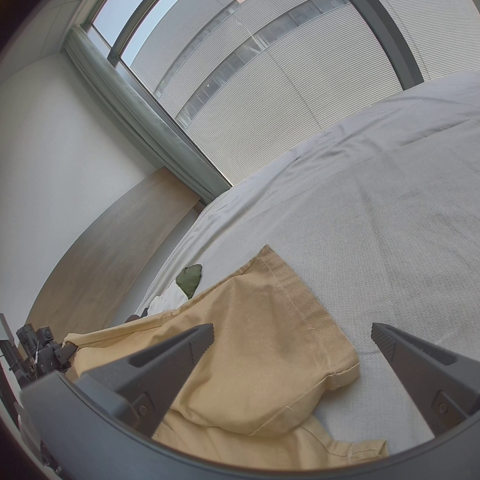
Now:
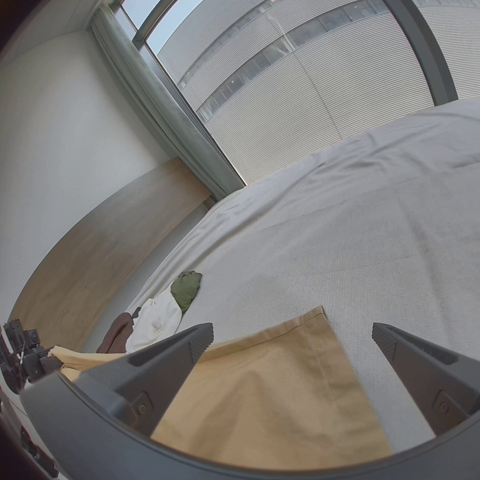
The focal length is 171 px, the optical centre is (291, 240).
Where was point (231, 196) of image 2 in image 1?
[219, 198]
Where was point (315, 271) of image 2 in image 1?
[292, 240]
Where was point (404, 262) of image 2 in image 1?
[354, 221]
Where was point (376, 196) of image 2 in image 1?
[339, 177]
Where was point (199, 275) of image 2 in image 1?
[200, 266]
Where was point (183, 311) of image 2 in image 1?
[189, 297]
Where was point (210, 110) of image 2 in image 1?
[188, 116]
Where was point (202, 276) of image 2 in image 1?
[202, 266]
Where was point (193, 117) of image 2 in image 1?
[174, 126]
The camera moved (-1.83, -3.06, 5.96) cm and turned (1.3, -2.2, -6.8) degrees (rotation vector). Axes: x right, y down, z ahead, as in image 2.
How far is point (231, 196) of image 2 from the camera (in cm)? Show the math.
Match in image 1: (219, 198)
Lens distortion: small
With the camera's turn undone = (219, 198) rotated by (-1.3, 2.2, 6.8) degrees = (232, 195)
Parallax in x = 232 - 231 = 1 px, too small to triangulate
Estimated depth ≈ 108.5 cm
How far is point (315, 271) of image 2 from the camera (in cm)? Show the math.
Match in image 1: (292, 240)
Lens distortion: small
With the camera's turn undone = (292, 240) rotated by (-1.3, 2.2, 6.8) degrees = (298, 244)
Parallax in y = 244 - 271 = -27 px
Pixels from centre = 244 - 240 = 4 px
Depth = (focal length × move down - pixels from centre × move ahead) / parallax = (171 × (-3.06) - 4 × 5.96) / (-27) = (-523.26 - 23.84) / (-27) = -547.1 / (-27) = 20.3 cm
